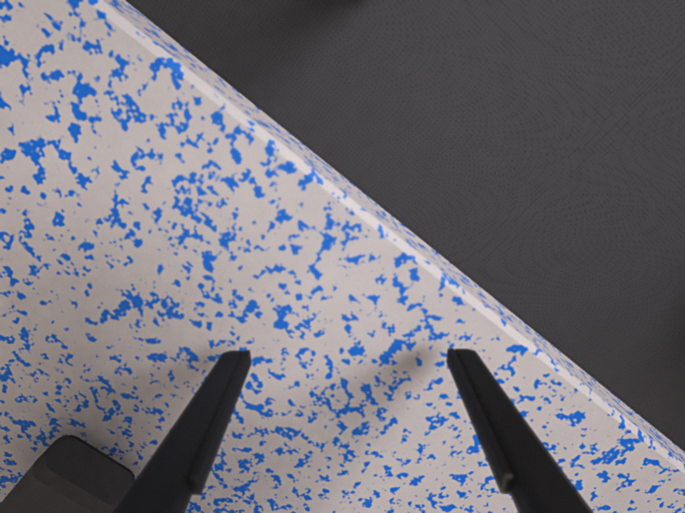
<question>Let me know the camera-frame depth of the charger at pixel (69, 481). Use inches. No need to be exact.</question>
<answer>4 inches.</answer>
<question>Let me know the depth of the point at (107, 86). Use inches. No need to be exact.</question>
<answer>3 inches.</answer>
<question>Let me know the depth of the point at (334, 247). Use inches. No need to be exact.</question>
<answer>4 inches.</answer>
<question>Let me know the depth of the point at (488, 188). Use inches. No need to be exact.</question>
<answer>37 inches.</answer>
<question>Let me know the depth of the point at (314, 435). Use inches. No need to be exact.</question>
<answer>5 inches.</answer>
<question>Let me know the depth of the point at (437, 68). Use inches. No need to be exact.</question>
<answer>34 inches.</answer>
